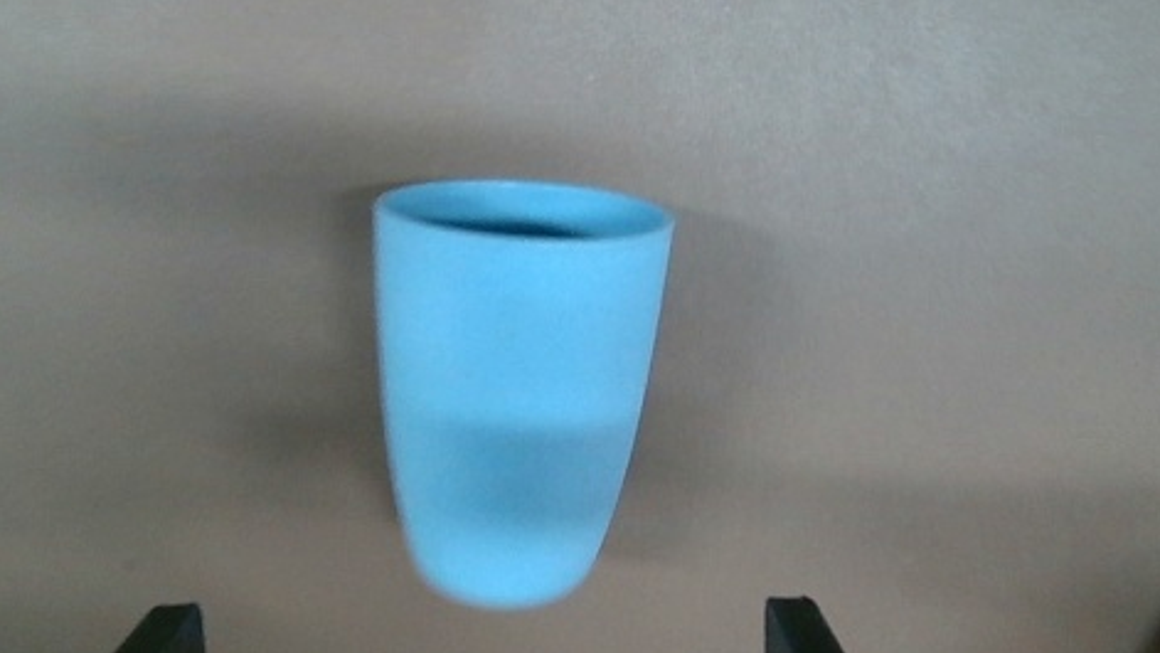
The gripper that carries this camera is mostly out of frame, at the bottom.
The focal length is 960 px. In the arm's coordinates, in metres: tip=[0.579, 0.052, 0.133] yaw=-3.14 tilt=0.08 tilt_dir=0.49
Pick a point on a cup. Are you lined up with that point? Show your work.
Cup: pixel (515, 420)
Spot straight below the gripper: (526, 462)
Offset right in the image ≈ -0.002 m
Offset up in the image ≈ 0.012 m
Image right, in the arm's axes = (cos(yaw), sin(yaw)) = (cos(-3.14), sin(-3.14)) = (-1.000, -0.002)
Image up, in the arm's axes = (-sin(yaw), cos(yaw)) = (0.002, -1.000)
Move = offset right * image right + offset up * image up = -0.002 * (-1.000, -0.002) + 0.012 * (0.002, -1.000) = (0.002, -0.012) m
Goal = tip + move = (0.579, 0.052) + (0.002, -0.012) = (0.581, 0.040) m
Length of the move = sqrt(0.002^2 + (-0.012)^2) = 0.012 m
Lined up (within 0.02 m)? 0.012 < 0.02, so yes
